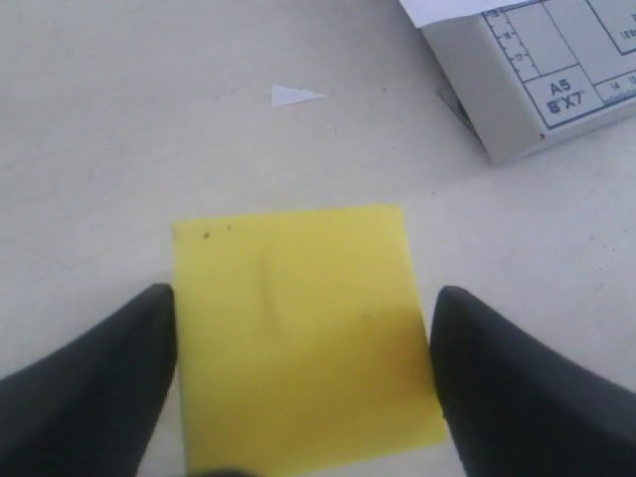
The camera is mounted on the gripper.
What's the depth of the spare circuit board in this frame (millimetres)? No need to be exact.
not in this picture
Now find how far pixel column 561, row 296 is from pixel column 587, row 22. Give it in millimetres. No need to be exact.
105
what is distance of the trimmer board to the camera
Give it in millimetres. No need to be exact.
175
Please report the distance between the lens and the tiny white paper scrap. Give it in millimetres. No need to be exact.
197
